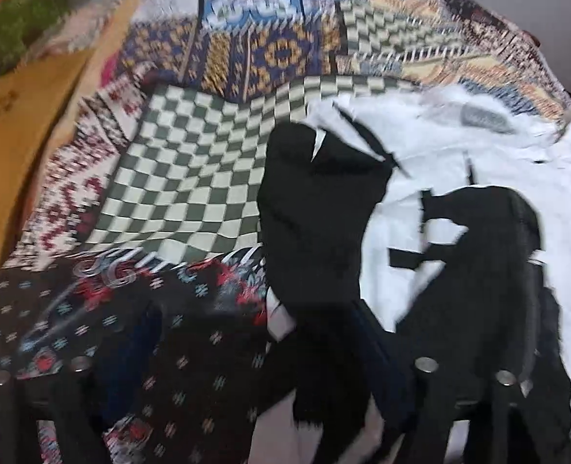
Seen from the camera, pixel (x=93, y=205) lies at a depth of 7.9 in.
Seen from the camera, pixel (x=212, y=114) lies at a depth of 10.4 in.
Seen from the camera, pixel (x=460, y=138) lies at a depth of 6.0 in.
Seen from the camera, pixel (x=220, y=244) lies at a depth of 7.0 in.
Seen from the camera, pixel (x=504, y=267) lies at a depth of 4.5 in.
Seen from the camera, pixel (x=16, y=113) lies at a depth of 11.3 in.
